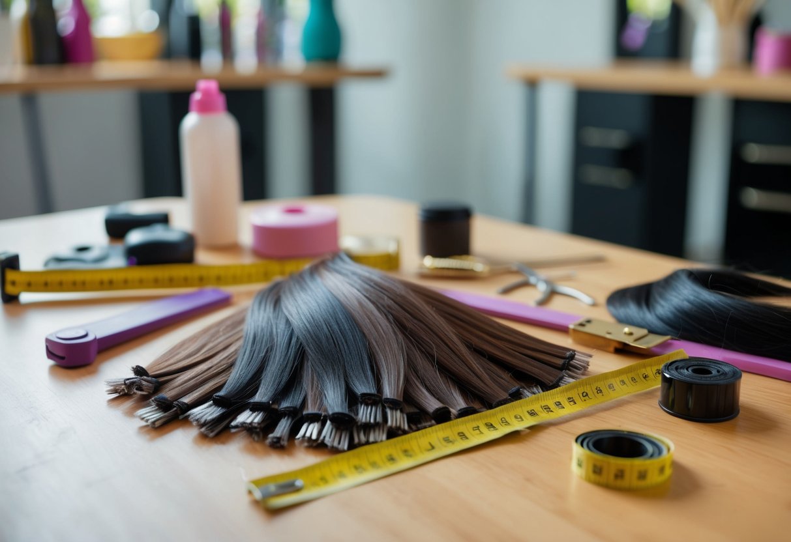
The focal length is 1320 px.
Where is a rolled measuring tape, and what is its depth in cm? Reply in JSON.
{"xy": [623, 459], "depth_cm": 66.1}
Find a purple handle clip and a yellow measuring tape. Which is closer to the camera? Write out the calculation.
Purple handle clip: at (126, 326), depth ≈ 86.3 cm
Yellow measuring tape: at (453, 435), depth ≈ 70.3 cm
Comparison: 70.3 < 86.3
Closer to the camera: yellow measuring tape
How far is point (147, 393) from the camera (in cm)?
76.2
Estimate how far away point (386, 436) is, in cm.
70.1
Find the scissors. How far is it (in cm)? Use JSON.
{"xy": [544, 286], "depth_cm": 97.5}
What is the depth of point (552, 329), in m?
0.88
